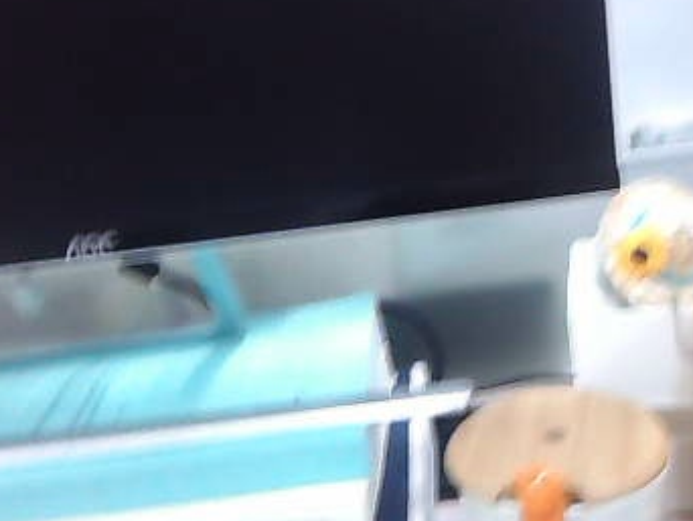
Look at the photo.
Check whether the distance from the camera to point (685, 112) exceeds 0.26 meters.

yes

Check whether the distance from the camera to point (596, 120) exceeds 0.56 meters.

no

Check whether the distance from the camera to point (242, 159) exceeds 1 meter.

no

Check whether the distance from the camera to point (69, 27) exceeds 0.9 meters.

no

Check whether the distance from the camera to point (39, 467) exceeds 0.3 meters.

yes

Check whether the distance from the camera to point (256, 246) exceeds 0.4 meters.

yes

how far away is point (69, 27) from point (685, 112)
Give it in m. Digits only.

0.422

